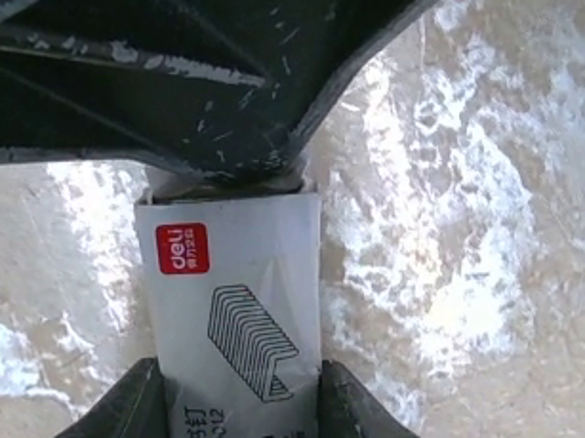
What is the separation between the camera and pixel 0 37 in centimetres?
5.6

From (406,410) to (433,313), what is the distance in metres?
0.023

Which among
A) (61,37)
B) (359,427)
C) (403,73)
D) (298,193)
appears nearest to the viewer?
(61,37)

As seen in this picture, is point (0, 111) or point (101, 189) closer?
point (0, 111)

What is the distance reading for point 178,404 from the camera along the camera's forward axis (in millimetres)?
131

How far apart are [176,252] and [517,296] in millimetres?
76

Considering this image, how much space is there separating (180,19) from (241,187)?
53 mm

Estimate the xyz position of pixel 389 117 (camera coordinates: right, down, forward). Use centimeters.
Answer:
(1.9, -1.9, 14.9)

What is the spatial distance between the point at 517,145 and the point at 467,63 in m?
0.019

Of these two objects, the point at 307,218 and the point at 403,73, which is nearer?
the point at 307,218

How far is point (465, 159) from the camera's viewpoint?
0.151 metres

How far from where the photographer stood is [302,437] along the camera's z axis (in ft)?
0.438

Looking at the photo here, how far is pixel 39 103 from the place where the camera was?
0.273ft

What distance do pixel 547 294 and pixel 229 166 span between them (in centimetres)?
8.0

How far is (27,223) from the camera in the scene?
14.9 centimetres

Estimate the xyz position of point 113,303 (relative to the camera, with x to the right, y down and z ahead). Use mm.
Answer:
(-37, 18, 153)

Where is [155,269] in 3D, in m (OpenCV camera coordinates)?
(-0.023, 0.009, 0.124)

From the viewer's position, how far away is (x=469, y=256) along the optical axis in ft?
0.510

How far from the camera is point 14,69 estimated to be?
7.9 cm

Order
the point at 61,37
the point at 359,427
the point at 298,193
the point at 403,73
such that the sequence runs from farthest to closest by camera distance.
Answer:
1. the point at 403,73
2. the point at 298,193
3. the point at 359,427
4. the point at 61,37

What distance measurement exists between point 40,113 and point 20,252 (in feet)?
0.243

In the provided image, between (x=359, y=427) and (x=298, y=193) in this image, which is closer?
(x=359, y=427)

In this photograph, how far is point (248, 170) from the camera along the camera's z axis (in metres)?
0.116
